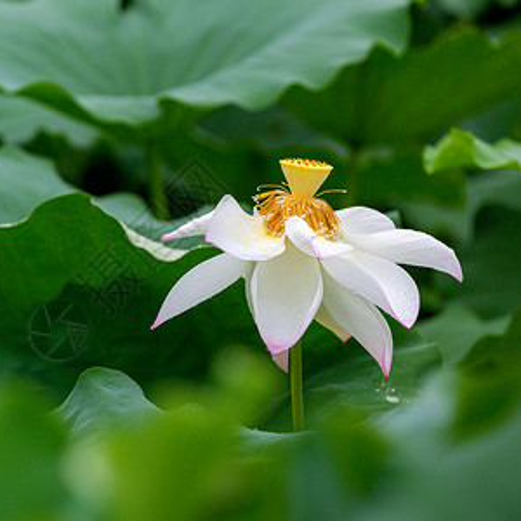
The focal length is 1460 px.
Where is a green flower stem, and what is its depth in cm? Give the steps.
Pixel: (296, 388)
Edge pixels: (296, 342), (299, 431)
Span in pixels = √((299 − 296)² + (431 − 342)²) = 89 px
True span ≈ 5.6 cm
Depth = focal length × true span ÷ span in pixels = 1460 × 5.6 ÷ 89 = 91.9 cm
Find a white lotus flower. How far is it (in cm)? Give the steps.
Pixel: (309, 264)
Edge pixels: (164, 240), (459, 278)
Span in pixels = √((459 − 164)² + (278 − 240)²) = 297 px
True span ≈ 18.1 cm
Depth = focal length × true span ÷ span in pixels = 1460 × 18.1 ÷ 297 = 89.0 cm
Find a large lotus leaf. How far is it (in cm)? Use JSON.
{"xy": [94, 309], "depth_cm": 111.8}
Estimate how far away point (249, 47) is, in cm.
161.8
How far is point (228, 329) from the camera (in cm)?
110.2
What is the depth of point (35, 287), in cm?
113.9
